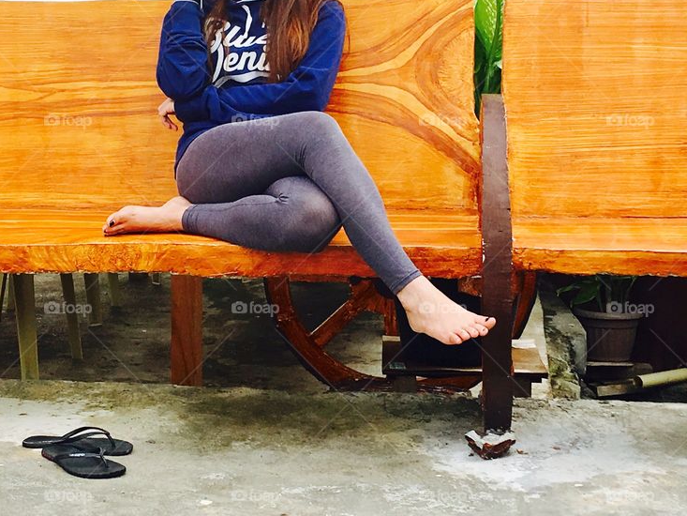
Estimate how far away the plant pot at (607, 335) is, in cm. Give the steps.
Opposite edges: (574, 314), (641, 314)
Real size ≈ 25.1 cm
Size in the image = 641 - 574 = 67 px
Focal length ≈ 1070 px
Depth = focal length · real size / size in the image = 1070 · 25.1 / 67 = 400.9 cm
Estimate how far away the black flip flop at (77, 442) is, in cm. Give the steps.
Opposite edges: (22, 440), (133, 451)
Real size ≈ 23.7 cm
Size in the image = √((133 - 22)² + (451 - 440)²) = 112 px
Depth = focal length · real size / size in the image = 1070 · 23.7 / 112 = 226.4 cm
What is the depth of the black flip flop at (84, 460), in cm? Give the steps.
Opposite edges: (41, 455), (126, 470)
Real size ≈ 17.3 cm
Size in the image = √((126 - 41)² + (470 - 455)²) = 86 px
Depth = focal length · real size / size in the image = 1070 · 17.3 / 86 = 215.2 cm
